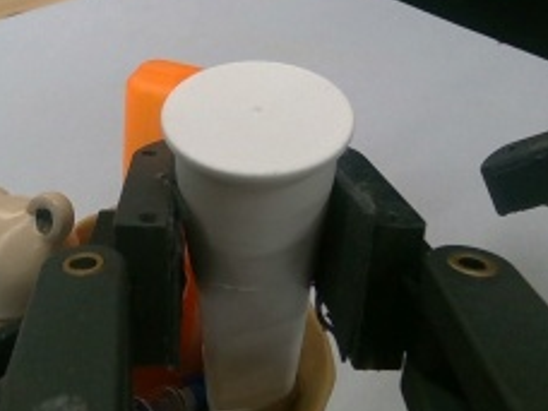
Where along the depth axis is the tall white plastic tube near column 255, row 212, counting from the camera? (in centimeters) Roughly 8.1 cm from the viewpoint.
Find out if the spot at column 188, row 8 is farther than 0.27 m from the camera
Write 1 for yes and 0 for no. 1
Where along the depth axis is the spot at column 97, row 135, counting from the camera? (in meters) Maybe 0.273 m.
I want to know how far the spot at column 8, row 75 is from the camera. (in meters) 0.299 m.
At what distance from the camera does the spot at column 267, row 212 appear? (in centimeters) Somewhere near 8.2 cm.
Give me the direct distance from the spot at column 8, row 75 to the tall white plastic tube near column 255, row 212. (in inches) About 11.2 in.
